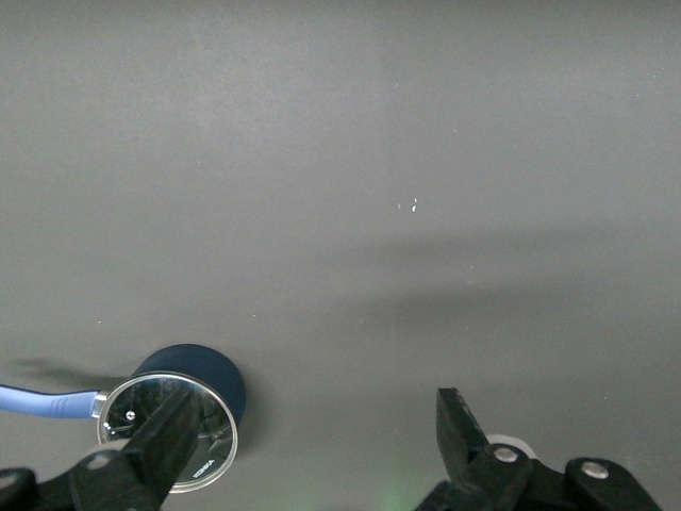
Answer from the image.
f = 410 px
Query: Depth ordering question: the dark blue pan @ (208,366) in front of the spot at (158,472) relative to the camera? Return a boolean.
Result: False
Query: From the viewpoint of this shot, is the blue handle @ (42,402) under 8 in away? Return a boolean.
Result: False
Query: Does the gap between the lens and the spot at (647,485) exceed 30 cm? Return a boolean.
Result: True
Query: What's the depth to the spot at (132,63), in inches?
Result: 18.5 in
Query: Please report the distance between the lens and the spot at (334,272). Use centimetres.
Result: 54.0 cm
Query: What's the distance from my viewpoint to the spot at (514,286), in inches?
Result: 21.7 in
